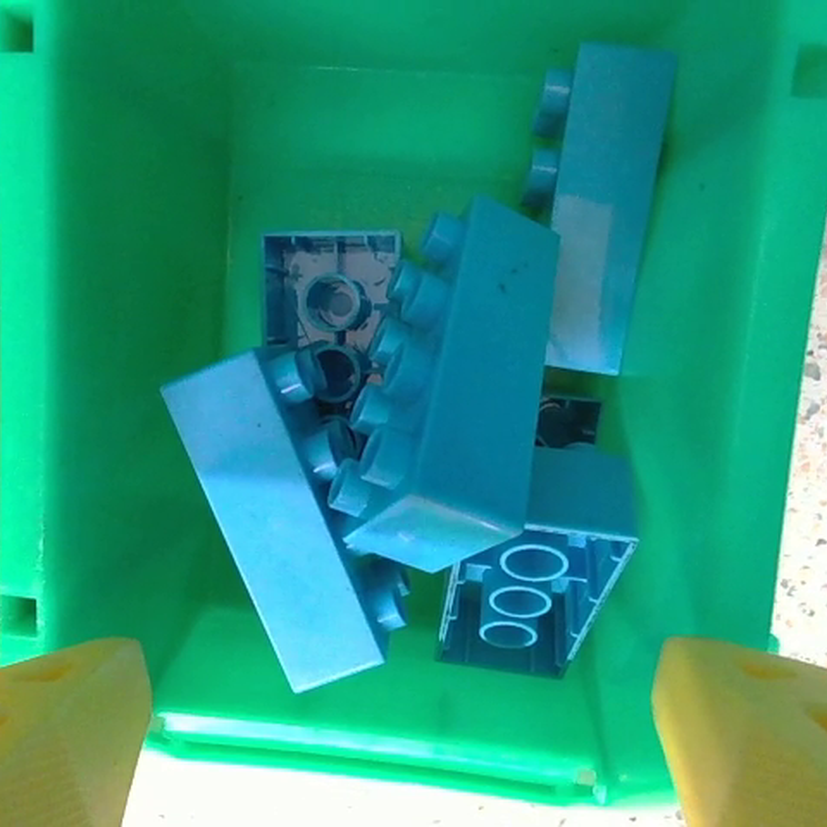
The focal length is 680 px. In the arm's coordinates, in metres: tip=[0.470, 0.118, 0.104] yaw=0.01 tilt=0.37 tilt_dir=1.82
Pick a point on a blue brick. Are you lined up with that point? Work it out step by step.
Blue brick: pixel (435, 491)
Spot straight below the gripper: (417, 579)
Gap right in the picture ≈ 0.005 m
Gap up in the picture ≈ 0.023 m
Picture right, in the arm's axes = (cos(yaw), sin(yaw)) = (cos(0.01), sin(0.01)) = (1.000, 0.010)
Picture up, in the arm's axes = (-sin(yaw), cos(yaw)) = (-0.010, 1.000)
Move = gap right * picture right + gap up * picture up = 0.005 * (1.000, 0.010) + 0.023 * (-0.010, 1.000) = (0.005, 0.023) m
Target = tip + move = (0.470, 0.118) + (0.005, 0.023) = (0.475, 0.141) m
Distance to move = sqrt(0.005^2 + 0.023^2) = 0.024 m
Lined up (within 0.02 m)? 0.024 >= 0.02, so no
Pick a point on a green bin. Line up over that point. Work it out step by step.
Green bin: pixel (171, 130)
Spot straight below the gripper: (417, 579)
Gap right in the picture ≈ -0.049 m
Gap up in the picture ≈ 0.089 m
Picture right, in the arm's axes = (cos(yaw), sin(yaw)) = (cos(0.01), sin(0.01)) = (1.000, 0.010)
Picture up, in the arm's axes = (-sin(yaw), cos(yaw)) = (-0.010, 1.000)
Move = gap right * picture right + gap up * picture up = -0.049 * (1.000, 0.010) + 0.089 * (-0.010, 1.000) = (-0.050, 0.089) m
Target = tip + move = (0.470, 0.118) + (-0.050, 0.089) = (0.420, 0.207) m
Distance to move = sqrt((-0.050)^2 + 0.089^2) = 0.102 m
Lined up before the move (within 0.02 m)? 0.102 >= 0.02, so no
